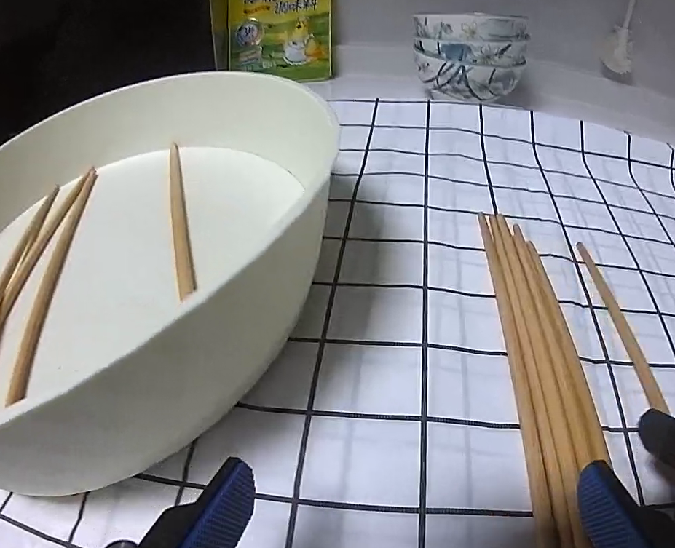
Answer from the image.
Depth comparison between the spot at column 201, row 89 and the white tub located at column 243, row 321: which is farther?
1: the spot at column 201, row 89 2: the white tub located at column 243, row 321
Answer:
1
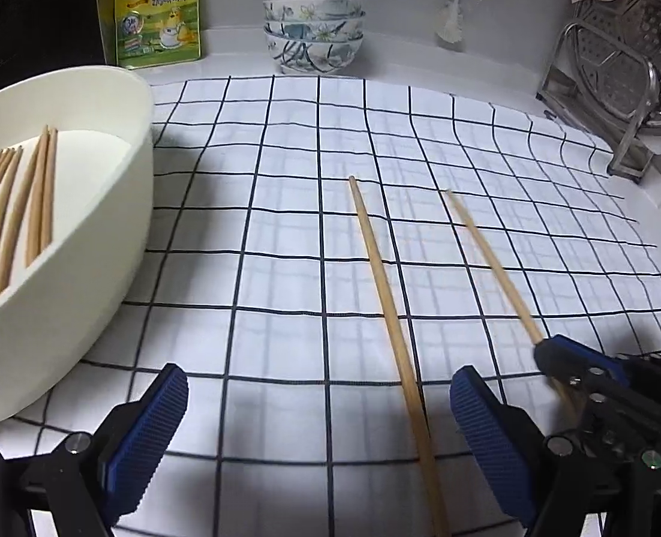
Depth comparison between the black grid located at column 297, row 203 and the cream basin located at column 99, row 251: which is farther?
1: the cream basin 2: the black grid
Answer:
2
